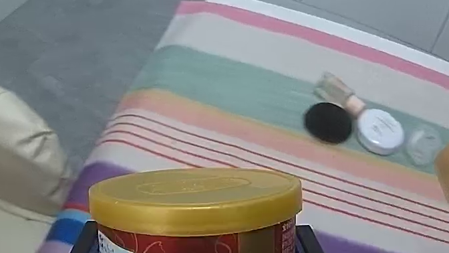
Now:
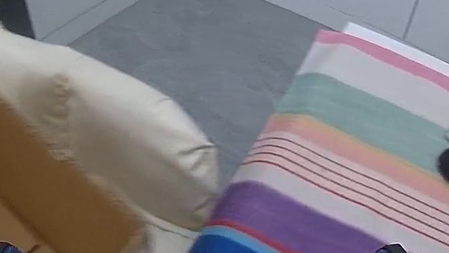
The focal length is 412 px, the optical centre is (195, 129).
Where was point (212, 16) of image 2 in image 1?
[105, 2]
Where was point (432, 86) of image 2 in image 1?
[301, 43]
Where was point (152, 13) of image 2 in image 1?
[46, 6]
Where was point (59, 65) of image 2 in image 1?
out of view
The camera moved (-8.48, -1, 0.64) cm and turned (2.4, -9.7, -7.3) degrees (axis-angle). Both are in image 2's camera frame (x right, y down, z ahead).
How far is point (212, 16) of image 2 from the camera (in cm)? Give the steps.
Same point in image 1: (105, 2)
Lens distortion: too large to triangulate
Estimated depth: about 141.1 cm
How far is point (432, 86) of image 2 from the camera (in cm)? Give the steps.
Same point in image 1: (301, 43)
Lens distortion: too large to triangulate
Estimated depth: about 49.9 cm
